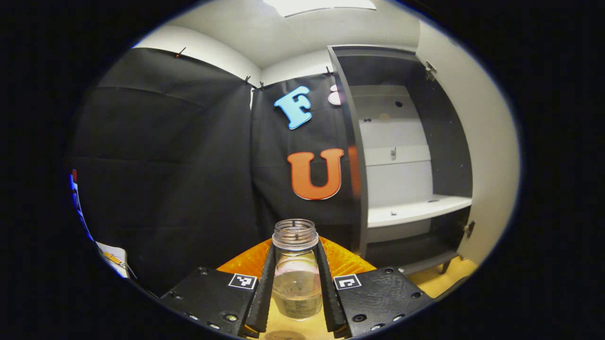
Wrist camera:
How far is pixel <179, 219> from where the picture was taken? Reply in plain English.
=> Looking through the camera, pixel <179, 219> is about 509mm away.
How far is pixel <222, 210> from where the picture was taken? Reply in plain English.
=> Looking through the camera, pixel <222, 210> is about 693mm away.
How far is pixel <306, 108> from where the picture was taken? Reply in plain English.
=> Looking through the camera, pixel <306, 108> is about 886mm away.
